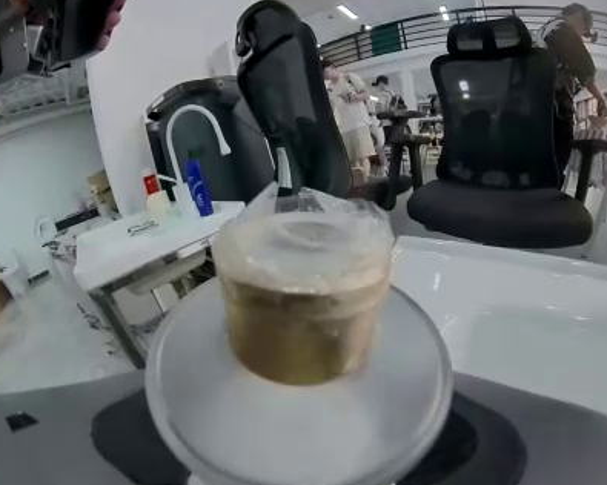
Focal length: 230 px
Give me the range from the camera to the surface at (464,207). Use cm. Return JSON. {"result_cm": 54.4}
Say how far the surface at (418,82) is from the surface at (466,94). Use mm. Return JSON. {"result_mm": 5491}
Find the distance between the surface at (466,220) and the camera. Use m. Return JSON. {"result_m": 0.519}
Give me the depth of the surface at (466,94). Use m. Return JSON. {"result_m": 0.745}
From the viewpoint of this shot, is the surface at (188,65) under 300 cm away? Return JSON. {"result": true}
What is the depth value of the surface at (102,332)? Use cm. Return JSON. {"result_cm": 114.1}
